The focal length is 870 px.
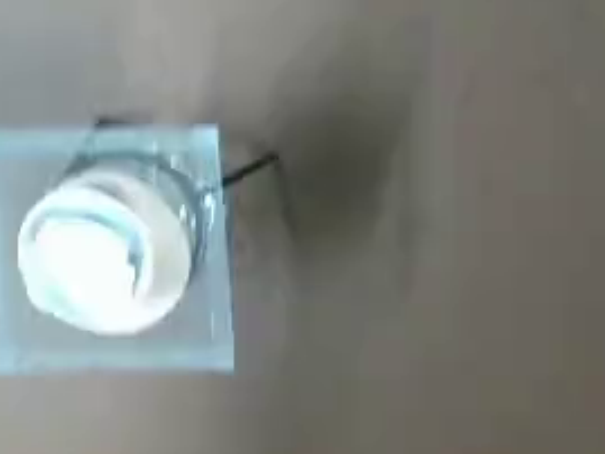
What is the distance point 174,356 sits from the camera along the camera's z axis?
0.461m

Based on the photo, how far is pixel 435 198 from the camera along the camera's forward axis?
0.559m

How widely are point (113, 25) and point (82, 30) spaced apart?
20 millimetres

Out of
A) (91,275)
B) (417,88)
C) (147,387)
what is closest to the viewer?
(91,275)

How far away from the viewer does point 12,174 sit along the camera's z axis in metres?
0.445

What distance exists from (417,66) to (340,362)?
0.201 meters

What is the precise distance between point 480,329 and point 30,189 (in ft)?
0.973

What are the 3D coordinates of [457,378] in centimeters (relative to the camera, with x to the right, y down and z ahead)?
(10.6, 10.4, 58.3)

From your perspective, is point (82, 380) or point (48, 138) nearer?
point (48, 138)

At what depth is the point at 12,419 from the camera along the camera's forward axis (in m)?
0.616

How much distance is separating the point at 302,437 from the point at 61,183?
0.260 meters

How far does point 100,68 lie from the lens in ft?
1.836

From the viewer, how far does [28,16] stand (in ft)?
1.827

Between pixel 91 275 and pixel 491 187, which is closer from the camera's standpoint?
pixel 91 275

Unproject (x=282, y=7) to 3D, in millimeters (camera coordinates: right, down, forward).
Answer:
(-11, -131, 542)

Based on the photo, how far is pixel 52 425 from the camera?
615 mm

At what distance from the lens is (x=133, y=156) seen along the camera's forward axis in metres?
0.441

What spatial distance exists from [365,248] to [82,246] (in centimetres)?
20.1

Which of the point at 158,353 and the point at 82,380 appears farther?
the point at 82,380

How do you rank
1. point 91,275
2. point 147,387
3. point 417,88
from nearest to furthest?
point 91,275, point 417,88, point 147,387

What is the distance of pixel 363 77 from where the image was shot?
1.794 ft

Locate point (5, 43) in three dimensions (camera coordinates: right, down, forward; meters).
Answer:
(-0.181, -0.111, 0.561)

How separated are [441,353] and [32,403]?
0.286 meters
